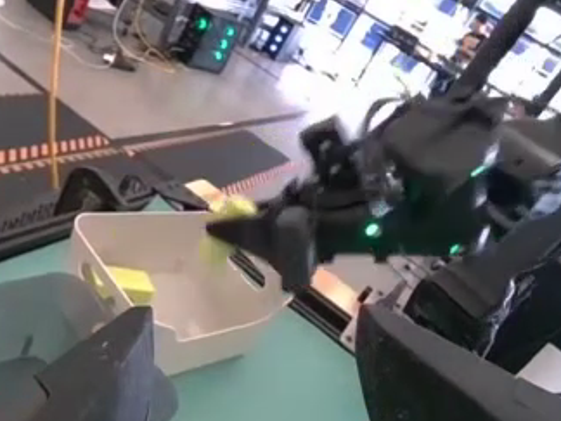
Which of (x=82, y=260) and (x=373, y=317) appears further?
(x=82, y=260)

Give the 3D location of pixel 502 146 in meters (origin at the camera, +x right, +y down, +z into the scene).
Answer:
(0.162, -0.046, 0.443)

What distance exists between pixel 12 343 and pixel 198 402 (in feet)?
0.541

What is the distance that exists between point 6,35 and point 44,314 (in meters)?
3.257

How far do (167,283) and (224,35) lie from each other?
4169 mm

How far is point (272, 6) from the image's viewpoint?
4769 millimetres

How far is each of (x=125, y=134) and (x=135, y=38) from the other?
1652 mm

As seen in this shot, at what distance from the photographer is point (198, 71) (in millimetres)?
4464

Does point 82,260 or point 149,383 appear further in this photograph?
point 82,260

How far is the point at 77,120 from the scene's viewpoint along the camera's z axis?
274.6 cm

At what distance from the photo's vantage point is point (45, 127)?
8.184 feet

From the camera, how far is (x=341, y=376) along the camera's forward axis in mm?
615

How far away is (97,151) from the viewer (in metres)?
2.584

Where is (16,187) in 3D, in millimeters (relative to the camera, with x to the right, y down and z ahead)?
(-992, -86, 2000)

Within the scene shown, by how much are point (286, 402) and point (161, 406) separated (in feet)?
0.680

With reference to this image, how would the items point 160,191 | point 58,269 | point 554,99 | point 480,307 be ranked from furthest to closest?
1. point 554,99
2. point 160,191
3. point 480,307
4. point 58,269

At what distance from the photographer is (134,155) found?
2.739m

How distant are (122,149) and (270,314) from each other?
2368mm

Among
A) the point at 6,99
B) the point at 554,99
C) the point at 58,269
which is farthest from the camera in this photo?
the point at 6,99

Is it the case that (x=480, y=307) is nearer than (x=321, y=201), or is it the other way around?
(x=321, y=201)

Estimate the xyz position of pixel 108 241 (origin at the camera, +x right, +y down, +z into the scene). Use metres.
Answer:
(-0.162, 0.029, 0.509)

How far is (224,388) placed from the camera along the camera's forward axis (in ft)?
1.649

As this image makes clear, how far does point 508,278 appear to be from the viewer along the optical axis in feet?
1.963
